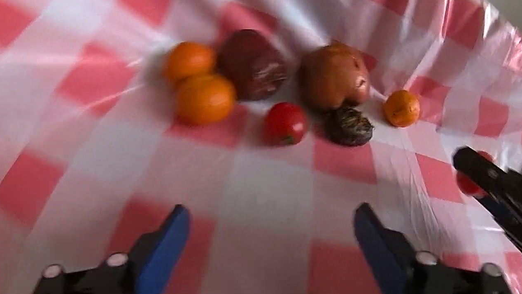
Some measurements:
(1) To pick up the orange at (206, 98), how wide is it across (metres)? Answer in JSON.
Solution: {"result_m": 0.045}
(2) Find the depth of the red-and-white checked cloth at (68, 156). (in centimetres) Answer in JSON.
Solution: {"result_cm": 13.9}
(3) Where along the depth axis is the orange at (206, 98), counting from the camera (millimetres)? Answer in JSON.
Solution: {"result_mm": 171}
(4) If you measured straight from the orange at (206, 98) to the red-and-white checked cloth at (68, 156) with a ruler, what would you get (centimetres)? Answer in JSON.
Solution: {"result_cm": 11.3}
